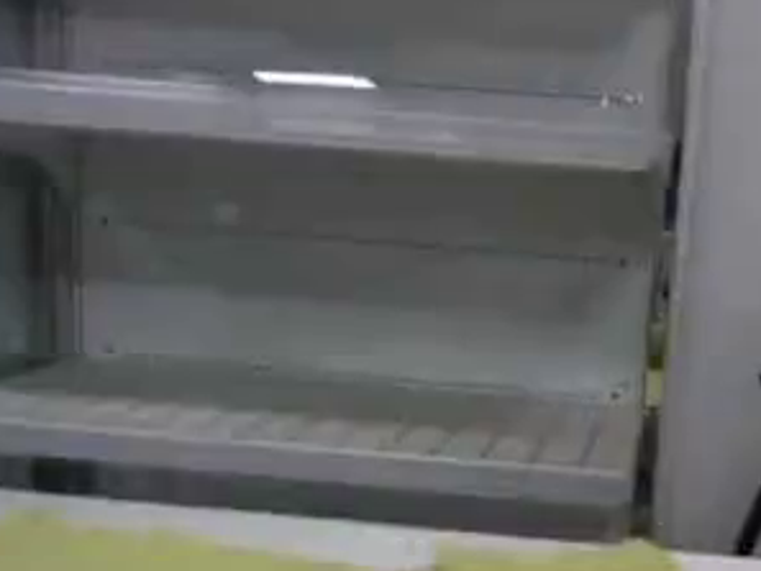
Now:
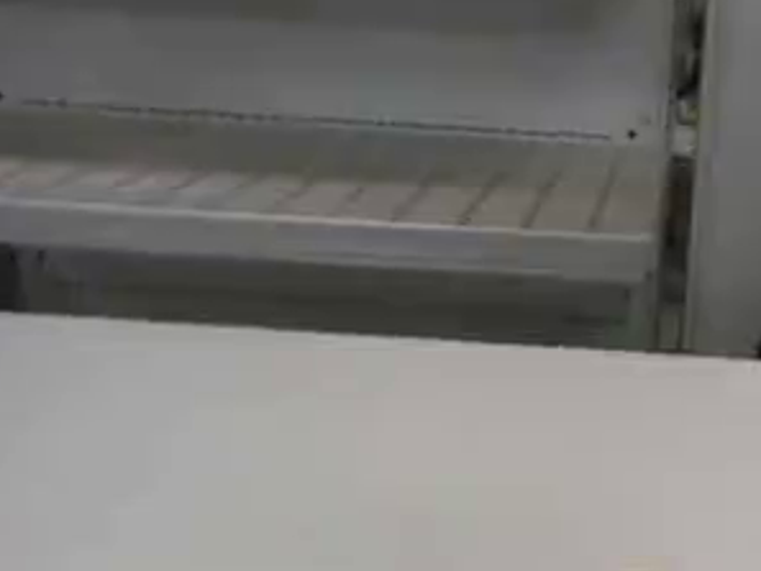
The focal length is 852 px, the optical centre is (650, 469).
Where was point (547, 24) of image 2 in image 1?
[552, 313]
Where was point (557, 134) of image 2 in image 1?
[555, 393]
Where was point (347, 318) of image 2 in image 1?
hidden
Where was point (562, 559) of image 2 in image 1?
out of view
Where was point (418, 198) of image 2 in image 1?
[447, 439]
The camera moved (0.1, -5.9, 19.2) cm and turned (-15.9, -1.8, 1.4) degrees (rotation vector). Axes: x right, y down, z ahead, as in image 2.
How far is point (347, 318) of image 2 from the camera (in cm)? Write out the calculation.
Match in image 1: hidden, so can't triangulate
Depth by eye ≈ 113.5 cm
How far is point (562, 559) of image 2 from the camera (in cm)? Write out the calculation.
Match in image 1: out of view, so can't triangulate
Depth by eye ≈ 26.5 cm
